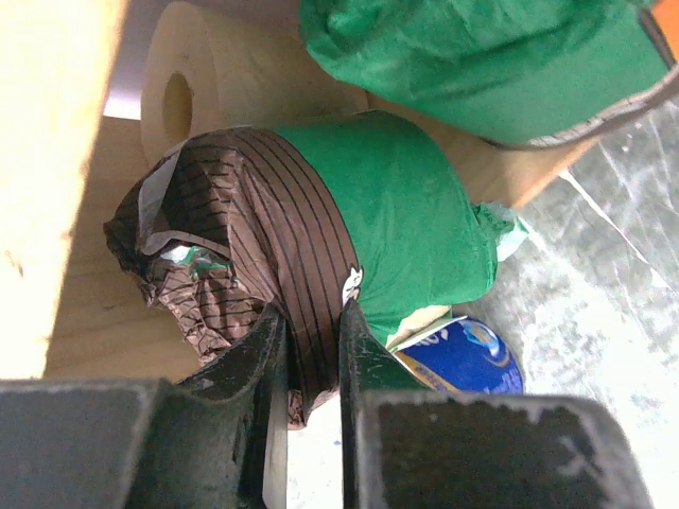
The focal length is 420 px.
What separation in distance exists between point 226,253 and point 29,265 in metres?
0.062

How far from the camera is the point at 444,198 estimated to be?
6.88 inches

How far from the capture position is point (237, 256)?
0.119m

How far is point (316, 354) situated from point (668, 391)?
227mm

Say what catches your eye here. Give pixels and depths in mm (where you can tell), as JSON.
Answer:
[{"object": "brown-and-green wrapped roll", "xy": [350, 212], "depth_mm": 137}, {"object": "tan roll", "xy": [202, 80]}]

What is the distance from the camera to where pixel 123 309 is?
199 mm

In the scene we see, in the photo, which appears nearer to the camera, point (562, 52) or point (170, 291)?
point (562, 52)

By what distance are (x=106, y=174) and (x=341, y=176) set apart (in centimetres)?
17.8

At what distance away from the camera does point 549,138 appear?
166 millimetres

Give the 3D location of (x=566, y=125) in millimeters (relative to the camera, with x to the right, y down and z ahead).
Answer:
(84, -49, 152)

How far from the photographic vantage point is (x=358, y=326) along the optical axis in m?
0.113

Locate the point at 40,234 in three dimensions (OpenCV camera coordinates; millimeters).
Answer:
(-50, -4, 69)

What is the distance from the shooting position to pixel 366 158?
15.1 centimetres

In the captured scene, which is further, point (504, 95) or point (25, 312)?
point (504, 95)

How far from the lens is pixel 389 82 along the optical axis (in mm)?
115

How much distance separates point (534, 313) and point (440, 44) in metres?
0.229

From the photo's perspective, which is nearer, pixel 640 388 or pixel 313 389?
pixel 313 389

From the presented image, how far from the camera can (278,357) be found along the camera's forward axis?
0.094 m
